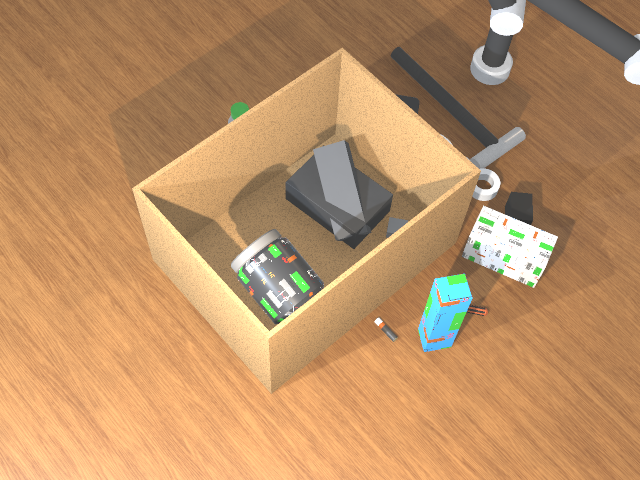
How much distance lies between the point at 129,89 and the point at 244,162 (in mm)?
334

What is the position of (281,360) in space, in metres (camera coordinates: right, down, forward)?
(-0.054, 0.171, 1.251)

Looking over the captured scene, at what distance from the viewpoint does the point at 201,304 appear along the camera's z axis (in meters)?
1.347

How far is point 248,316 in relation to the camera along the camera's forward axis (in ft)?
3.798

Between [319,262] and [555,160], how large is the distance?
466mm

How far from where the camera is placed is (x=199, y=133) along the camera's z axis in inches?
61.46

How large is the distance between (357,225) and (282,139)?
18.7 cm

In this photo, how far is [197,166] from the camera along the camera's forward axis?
1.313 m

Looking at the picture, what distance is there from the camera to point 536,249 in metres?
1.384

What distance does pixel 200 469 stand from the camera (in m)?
1.279

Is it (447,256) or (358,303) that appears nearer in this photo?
(358,303)

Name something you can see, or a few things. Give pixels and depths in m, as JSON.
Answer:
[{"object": "box", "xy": [509, 246], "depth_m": 1.385}, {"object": "hammer", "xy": [461, 113], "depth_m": 1.570}]

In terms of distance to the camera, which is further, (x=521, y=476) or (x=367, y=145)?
(x=367, y=145)

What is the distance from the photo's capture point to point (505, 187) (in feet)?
5.010

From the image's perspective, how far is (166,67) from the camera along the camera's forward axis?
64.14 inches

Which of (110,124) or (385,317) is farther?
(110,124)

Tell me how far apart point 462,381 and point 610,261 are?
1.106 ft

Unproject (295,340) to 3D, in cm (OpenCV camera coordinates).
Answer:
(-3.4, 14.0, 123.0)
